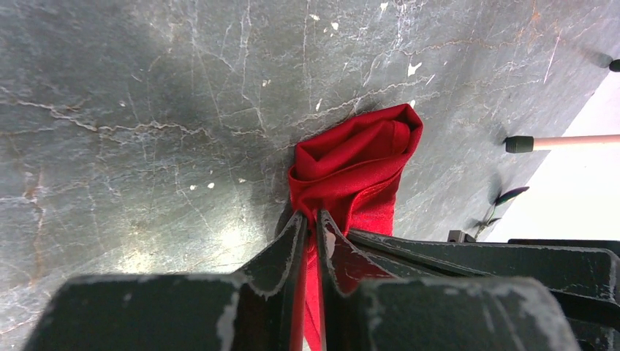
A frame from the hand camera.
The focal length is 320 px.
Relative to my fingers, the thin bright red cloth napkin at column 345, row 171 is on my right.
